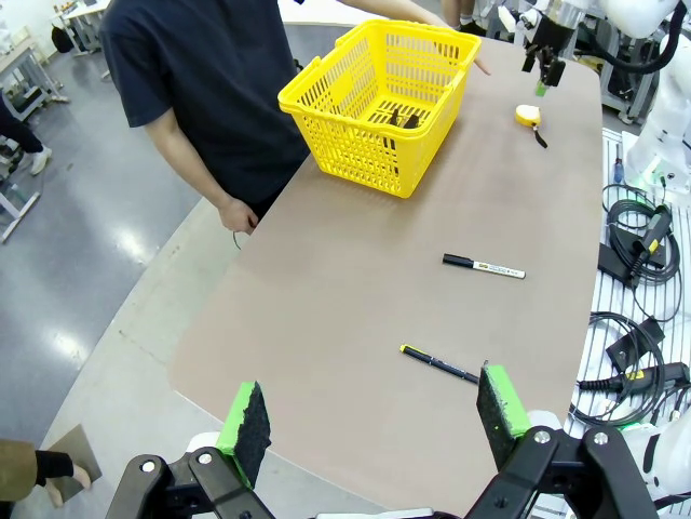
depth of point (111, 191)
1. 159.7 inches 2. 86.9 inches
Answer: 2
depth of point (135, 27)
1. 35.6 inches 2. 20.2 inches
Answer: 2
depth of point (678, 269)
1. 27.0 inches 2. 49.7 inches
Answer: 1
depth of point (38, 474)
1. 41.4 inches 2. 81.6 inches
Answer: 1
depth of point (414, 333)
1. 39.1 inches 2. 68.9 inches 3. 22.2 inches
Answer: 3
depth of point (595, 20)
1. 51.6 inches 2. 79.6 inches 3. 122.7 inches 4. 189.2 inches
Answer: 2
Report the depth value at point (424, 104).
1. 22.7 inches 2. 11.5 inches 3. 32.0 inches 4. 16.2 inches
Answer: 3
